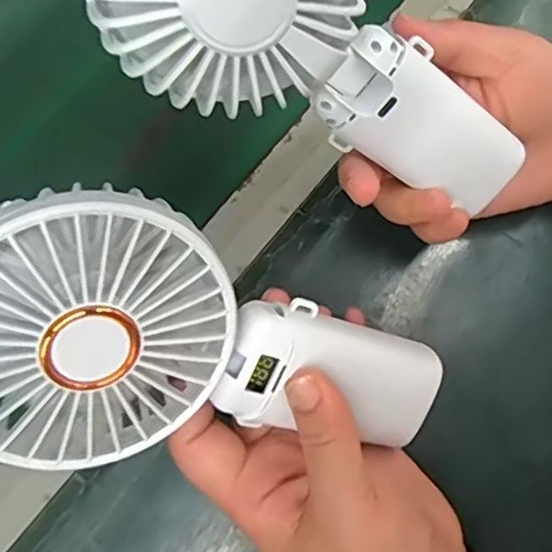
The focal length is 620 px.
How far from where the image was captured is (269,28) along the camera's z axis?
184mm

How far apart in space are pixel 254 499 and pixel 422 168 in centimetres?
14.0

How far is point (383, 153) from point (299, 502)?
0.134 m

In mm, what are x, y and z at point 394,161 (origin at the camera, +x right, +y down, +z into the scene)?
(48, -46, 239)

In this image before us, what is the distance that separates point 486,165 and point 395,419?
11.2cm

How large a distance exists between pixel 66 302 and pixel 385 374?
0.122 m

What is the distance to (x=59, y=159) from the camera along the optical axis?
36.4 cm

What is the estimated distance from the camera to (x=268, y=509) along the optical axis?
9.68 inches

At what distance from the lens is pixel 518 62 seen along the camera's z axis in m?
0.236

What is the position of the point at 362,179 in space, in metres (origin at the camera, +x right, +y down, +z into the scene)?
(0.034, -0.038, 0.233)

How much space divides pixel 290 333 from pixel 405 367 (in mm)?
56

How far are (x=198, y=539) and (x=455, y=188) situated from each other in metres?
0.193

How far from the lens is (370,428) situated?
263 mm

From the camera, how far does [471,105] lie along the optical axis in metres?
0.229

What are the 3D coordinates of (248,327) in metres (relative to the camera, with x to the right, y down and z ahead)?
(-0.008, 0.017, 0.235)

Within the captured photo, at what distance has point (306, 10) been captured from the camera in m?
0.182

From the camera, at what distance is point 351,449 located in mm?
230

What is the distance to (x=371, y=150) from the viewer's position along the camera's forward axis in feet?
0.770
